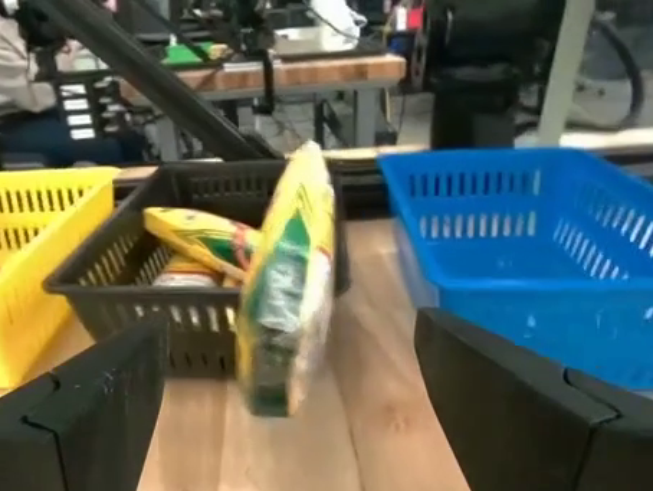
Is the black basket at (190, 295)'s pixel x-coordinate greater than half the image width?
No
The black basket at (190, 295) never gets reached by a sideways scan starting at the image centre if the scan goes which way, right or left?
Right
